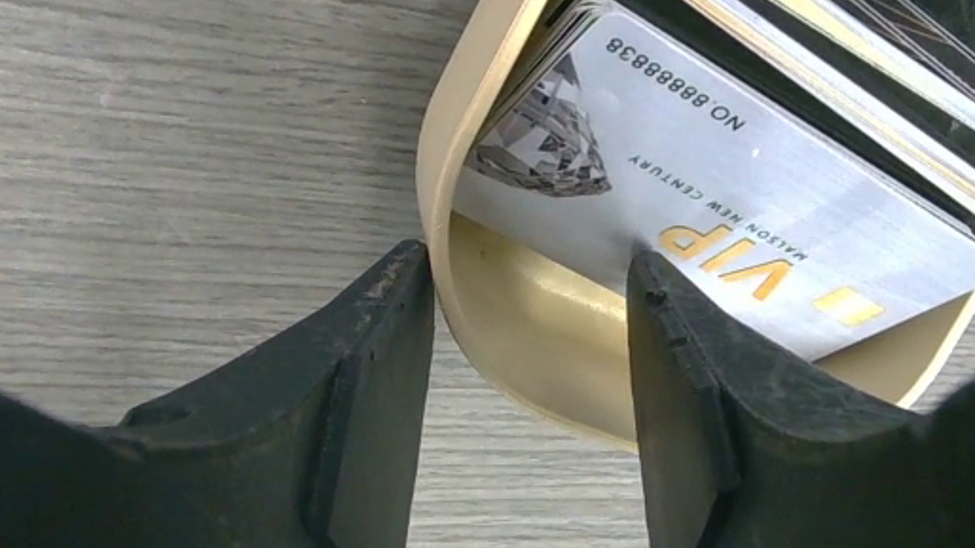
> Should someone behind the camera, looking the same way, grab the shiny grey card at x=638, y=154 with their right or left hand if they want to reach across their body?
left
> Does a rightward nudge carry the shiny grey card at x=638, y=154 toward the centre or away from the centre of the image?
away from the centre
